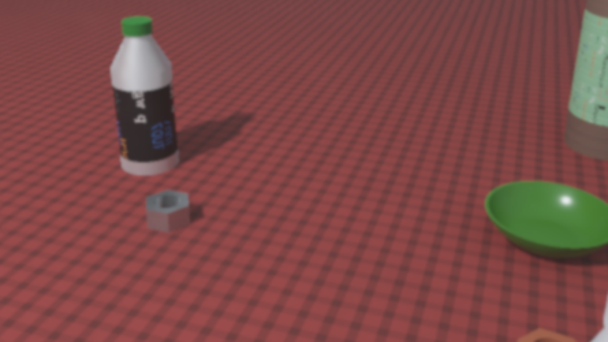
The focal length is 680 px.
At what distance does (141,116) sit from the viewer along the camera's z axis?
0.692 meters

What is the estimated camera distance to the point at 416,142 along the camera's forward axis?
2.613ft

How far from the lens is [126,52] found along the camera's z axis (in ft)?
2.212

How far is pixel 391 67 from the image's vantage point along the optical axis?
1031mm

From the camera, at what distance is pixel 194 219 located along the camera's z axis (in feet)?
2.121

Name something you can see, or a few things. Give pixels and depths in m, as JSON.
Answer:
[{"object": "bowl", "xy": [552, 218], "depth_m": 0.643}]

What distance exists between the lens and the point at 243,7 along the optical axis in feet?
4.457
